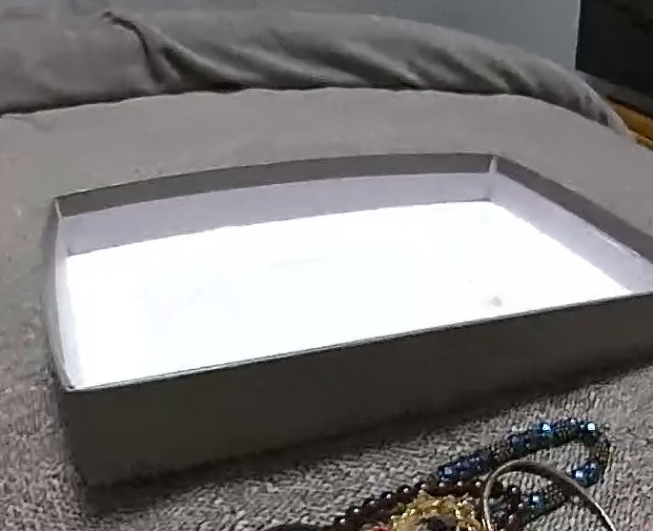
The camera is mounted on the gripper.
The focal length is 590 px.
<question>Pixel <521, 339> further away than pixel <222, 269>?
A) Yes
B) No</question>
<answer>B)</answer>
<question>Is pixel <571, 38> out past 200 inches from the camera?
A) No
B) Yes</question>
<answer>A)</answer>
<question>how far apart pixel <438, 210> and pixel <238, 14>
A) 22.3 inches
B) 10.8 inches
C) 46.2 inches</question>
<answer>A)</answer>
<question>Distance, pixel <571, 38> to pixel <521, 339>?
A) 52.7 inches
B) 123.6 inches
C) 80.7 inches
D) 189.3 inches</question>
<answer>C)</answer>
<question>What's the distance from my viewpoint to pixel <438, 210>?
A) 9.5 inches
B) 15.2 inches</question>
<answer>B)</answer>
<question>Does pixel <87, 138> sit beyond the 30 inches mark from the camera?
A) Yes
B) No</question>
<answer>B)</answer>
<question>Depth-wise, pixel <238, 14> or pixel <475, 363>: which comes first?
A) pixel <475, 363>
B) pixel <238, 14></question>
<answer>A)</answer>
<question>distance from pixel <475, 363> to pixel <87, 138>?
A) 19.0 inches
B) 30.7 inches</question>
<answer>A)</answer>
